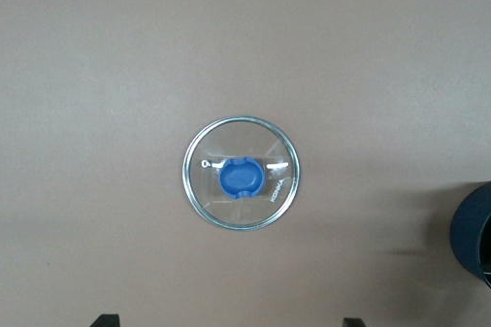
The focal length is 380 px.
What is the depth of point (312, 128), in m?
0.56
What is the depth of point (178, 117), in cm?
55.5
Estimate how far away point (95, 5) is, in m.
0.53
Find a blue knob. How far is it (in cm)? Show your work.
Position in the image: (243, 176)
Endpoints: (219, 181), (264, 175)
Span in pixels = √((264 − 219)² + (181 − 175)²) = 45 px
Physical span ≈ 6.0 cm
Distance from the camera = focal length × physical span ÷ span in pixels = 380 × 6.0 ÷ 45 = 50.7 cm
